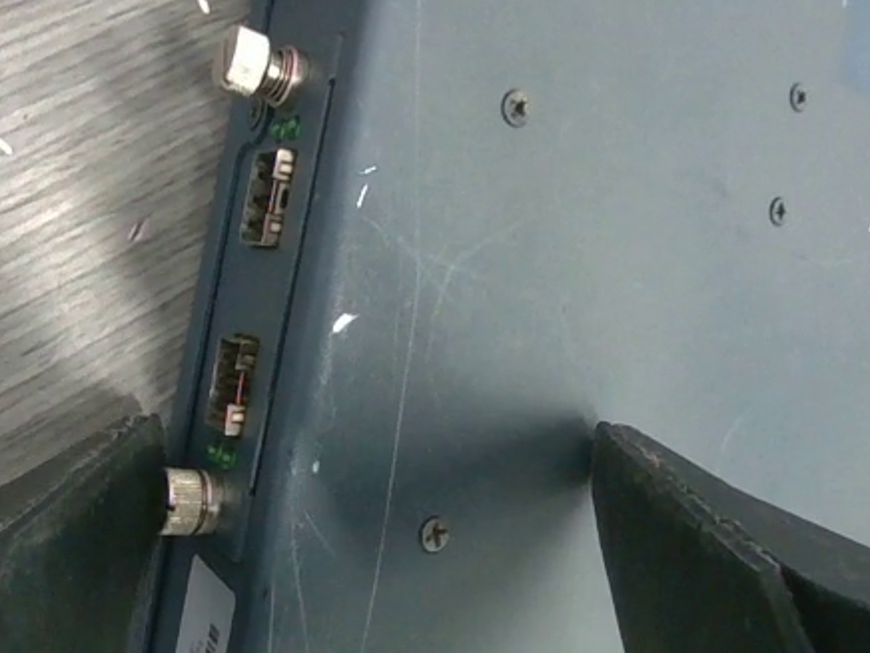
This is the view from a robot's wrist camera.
The port near (238,350) is located 2.8 cm from the end effector's fingertips.
Distance from the fingertips to the silver screw near (434,534): 2.1 cm.
